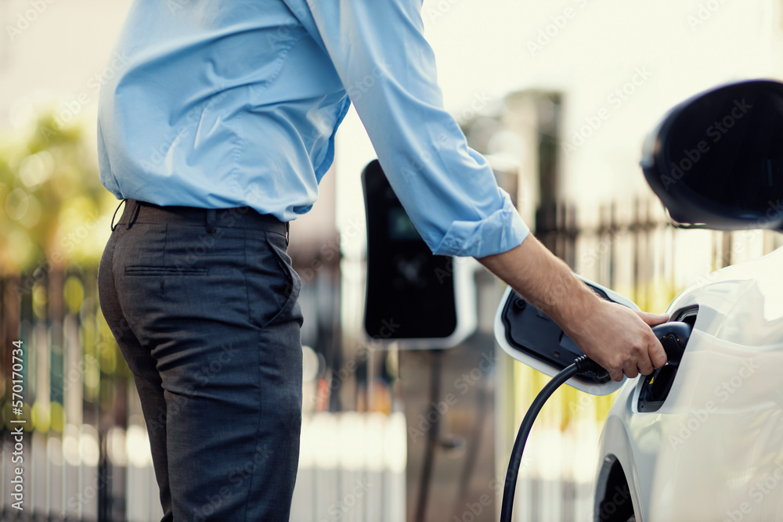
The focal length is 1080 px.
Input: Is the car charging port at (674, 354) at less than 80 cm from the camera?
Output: nope
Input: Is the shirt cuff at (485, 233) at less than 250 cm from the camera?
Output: yep
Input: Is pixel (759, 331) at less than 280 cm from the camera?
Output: yep
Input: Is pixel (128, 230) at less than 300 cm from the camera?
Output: yep
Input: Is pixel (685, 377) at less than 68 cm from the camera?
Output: nope
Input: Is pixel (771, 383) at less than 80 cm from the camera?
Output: nope
